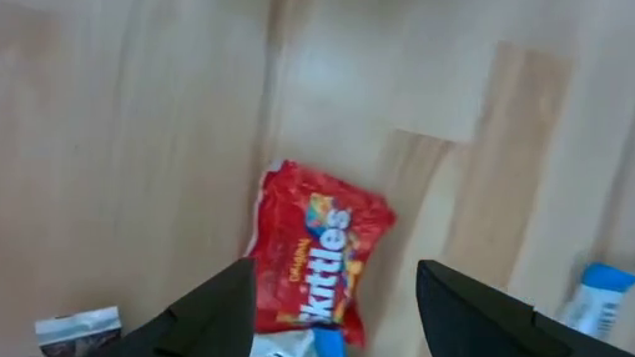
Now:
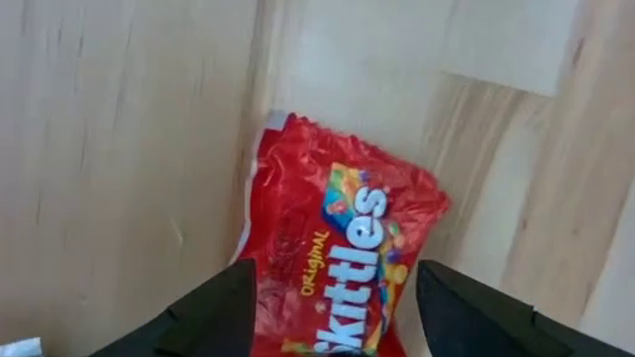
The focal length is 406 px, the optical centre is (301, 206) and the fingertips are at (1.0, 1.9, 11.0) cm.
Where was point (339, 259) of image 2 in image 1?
[315, 257]
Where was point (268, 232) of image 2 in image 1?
[268, 239]
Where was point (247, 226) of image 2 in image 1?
[255, 233]
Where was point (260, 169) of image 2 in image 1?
[264, 195]
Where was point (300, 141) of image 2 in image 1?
[290, 178]
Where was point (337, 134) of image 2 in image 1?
[315, 173]
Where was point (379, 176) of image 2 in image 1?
[344, 201]
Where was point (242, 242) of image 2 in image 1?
[252, 244]
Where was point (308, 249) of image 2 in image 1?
[295, 250]
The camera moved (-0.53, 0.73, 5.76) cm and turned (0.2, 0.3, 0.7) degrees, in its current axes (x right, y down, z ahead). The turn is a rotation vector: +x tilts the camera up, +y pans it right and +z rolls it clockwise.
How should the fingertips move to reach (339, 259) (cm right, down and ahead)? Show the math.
Same point in image 1: (315, 257)
Lens distortion: small
Corrected for the turn = (315, 257) rotated by (-0.2, -0.3, -0.7) degrees = (314, 258)
Shift in x = 314 − 339 = -25 px
Pixels from centre = 314 − 301 = 13 px
Depth = (focal length × move right − pixels from centre × move ahead) / shift = (406 × (-0.53) − 13 × 5.76) / (-25) = (-215.18 − 74.88) / (-25) = -290.06 / (-25) = 11.6 cm
Right of the camera = (x − centre x) × depth / focal length = (339 − 301) × 11.6 / 406 = 1.1 cm
Down from the camera = (y − centre y) × depth / focal length = (259 − 206) × 11.6 / 406 = 1.5 cm
Offset = (right, down, depth) − fingertips = (1.1, 1.5, 11.6) − (1.0, 1.9, 11.0) = (0.1, -0.4, 0.6) cm
Is that point where the fingertips would close? maybe
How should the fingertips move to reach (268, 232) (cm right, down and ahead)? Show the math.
Same point in image 1: (268, 239)
Lens distortion: small
Corrected for the turn = (268, 239) rotated by (-0.2, -0.3, -0.7) degrees = (266, 241)
Shift in y = 241 − 232 = 9 px, too small to triangulate
Depth by eye ≈ 11.6 cm
Right of the camera = (x − centre x) × depth / focal length = (268 − 301) × 11.6 / 406 = -0.9 cm
Down from the camera = (y − centre y) × depth / focal length = (232 − 206) × 11.6 / 406 = 0.7 cm
Offset = (right, down, depth) − fingertips = (-0.9, 0.7, 11.6) − (1.0, 1.9, 11.0) = (-1.9, -1.2, 0.6) cm
Is that point where the fingertips would close? maybe
